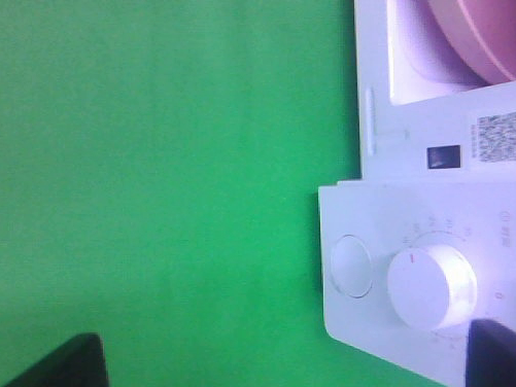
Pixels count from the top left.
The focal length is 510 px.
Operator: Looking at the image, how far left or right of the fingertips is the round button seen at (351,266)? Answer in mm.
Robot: About 41 millimeters right, I think.
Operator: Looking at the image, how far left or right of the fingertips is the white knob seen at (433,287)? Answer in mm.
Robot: About 65 millimeters right, I think.
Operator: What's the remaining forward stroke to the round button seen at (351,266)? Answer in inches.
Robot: 5.6 inches in the pointing direction.
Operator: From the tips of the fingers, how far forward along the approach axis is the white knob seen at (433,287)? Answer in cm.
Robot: Approximately 8.7 centimeters.
